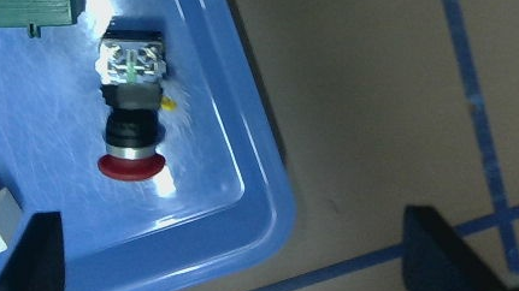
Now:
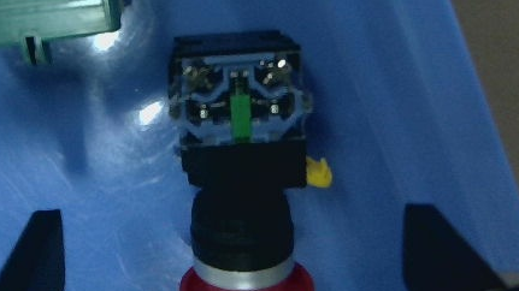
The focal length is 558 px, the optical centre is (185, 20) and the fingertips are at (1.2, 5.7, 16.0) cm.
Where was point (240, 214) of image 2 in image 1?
[129, 120]
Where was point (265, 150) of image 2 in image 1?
[142, 90]
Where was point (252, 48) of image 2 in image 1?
[139, 39]
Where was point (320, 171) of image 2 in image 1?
[168, 102]
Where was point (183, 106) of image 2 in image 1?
[104, 65]
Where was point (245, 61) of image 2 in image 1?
[134, 45]
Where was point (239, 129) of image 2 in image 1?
[130, 78]
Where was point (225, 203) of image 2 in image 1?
[122, 114]
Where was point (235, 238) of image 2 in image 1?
[127, 132]
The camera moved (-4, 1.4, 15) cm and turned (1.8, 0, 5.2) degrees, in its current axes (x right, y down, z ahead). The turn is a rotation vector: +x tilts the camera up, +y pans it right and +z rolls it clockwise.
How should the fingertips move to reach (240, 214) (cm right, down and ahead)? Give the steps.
Same point in image 1: (129, 120)
Lens distortion: small
Corrected for the turn = (129, 120) rotated by (-1.8, 0, -5.2) degrees = (139, 143)
Shift in x = 139 - 240 = -101 px
Pixels from centre = 139 - 185 = -46 px
Depth = (focal length * move right - pixels from centre * move ahead) / shift = (558 * (-4) - (-46) * 15) / (-101) = (-2232 - (-690)) / (-101) = -1542 / (-101) = 15.3 cm
Right of the camera = (x - centre x) * depth / focal length = (240 - 185) * 15.3 / 558 = 1.5 cm
Down from the camera = (y - centre y) * depth / focal length = (214 - 20) * 15.3 / 558 = 5.3 cm
Offset = (right, down, depth) - fingertips = (1.5, 5.3, 15.3) - (1.2, 5.7, 16.0) = (0.3, -0.4, -0.7) cm
Between the fingers? yes
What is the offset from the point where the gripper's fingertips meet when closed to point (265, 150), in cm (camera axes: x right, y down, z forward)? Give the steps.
Same point in image 1: (142, 90)
Lens distortion: small
Corrected for the turn = (142, 90) rotated by (-1.8, 0, -5.2) degrees = (149, 111)
Shift in x = 149 - 265 = -116 px
Pixels from centre = 149 - 185 = -36 px
Depth = (focal length * move right - pixels from centre * move ahead) / shift = (558 * (-4) - (-36) * 15) / (-116) = (-2232 - (-540)) / (-116) = -1692 / (-116) = 14.6 cm
Right of the camera = (x - centre x) * depth / focal length = (265 - 185) * 14.6 / 558 = 2.1 cm
Down from the camera = (y - centre y) * depth / focal length = (150 - 20) * 14.6 / 558 = 3.4 cm
Offset = (right, down, depth) - fingertips = (2.1, 3.4, 14.6) - (1.2, 5.7, 16.0) = (0.9, -2.3, -1.4) cm
Between the fingers? no
